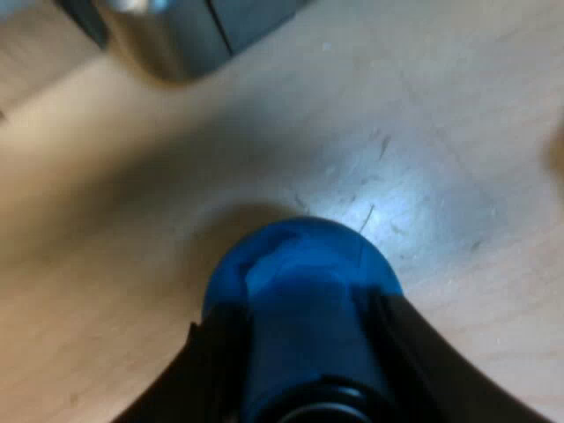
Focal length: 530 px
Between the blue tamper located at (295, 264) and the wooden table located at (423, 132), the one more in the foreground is the blue tamper.
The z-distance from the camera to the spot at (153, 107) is 17.2 centimeters.
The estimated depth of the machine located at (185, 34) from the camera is 13.6 centimeters.
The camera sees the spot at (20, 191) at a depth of 16.9 centimeters.
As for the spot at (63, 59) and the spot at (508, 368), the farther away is the spot at (508, 368).
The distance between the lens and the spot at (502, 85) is 18.2 centimeters.
